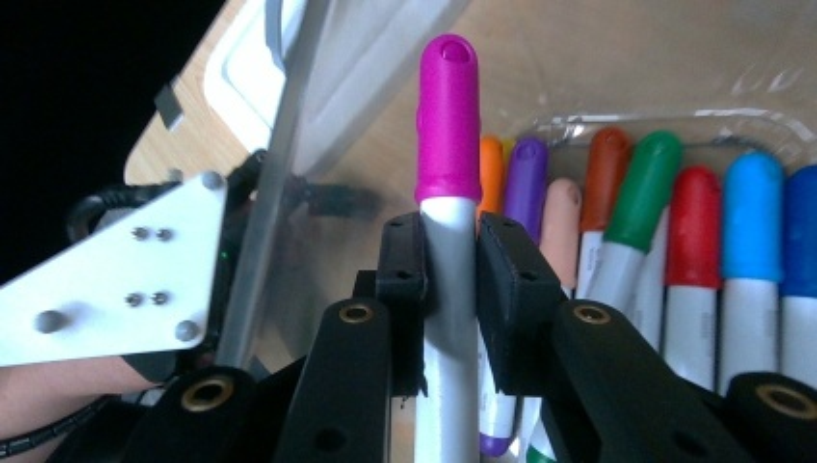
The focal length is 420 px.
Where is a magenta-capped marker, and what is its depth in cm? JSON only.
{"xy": [448, 124], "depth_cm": 10.0}
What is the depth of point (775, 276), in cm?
14.2
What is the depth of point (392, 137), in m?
0.255
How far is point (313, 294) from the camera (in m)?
0.257
